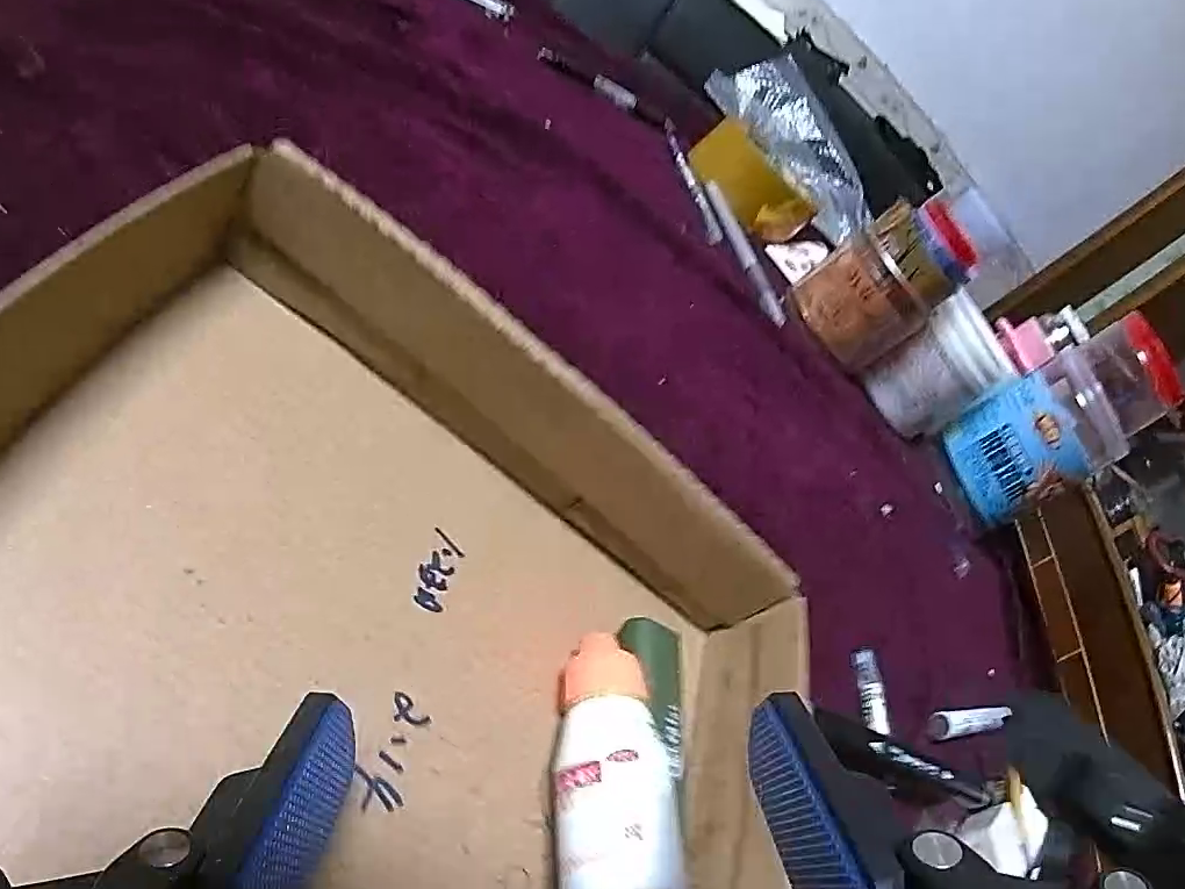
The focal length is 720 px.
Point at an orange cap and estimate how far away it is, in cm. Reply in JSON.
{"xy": [602, 664], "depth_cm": 17.1}
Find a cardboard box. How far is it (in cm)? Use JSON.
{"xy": [157, 501], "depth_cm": 13.1}
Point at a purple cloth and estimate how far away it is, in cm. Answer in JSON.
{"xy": [66, 134], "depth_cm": 14.8}
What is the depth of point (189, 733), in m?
0.12
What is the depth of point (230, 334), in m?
0.16
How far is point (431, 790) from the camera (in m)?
0.14
